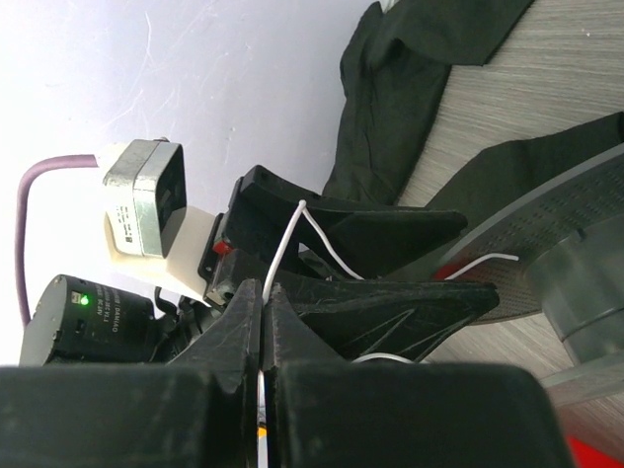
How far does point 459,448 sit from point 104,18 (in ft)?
2.036

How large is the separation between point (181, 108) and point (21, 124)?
0.684 ft

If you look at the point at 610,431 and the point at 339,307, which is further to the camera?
the point at 610,431

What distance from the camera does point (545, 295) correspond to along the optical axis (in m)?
0.223

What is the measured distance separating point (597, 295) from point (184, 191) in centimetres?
20.0

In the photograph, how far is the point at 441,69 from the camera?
0.474 meters

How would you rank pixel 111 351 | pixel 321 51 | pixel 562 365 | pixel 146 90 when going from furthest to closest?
1. pixel 321 51
2. pixel 146 90
3. pixel 562 365
4. pixel 111 351

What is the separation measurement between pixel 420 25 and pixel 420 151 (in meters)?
0.135

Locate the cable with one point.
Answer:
(284,243)

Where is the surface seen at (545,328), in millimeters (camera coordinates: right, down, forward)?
(196, 80, 375)

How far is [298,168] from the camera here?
2.341 ft

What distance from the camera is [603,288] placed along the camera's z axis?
0.200 meters

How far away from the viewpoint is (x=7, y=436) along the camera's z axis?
1.14 inches

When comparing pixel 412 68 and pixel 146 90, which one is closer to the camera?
pixel 412 68

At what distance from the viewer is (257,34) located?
0.596m

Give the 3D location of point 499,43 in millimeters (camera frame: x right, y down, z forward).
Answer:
(172, -176, 412)

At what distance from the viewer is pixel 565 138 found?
0.355 metres

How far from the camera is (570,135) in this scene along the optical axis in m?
0.352
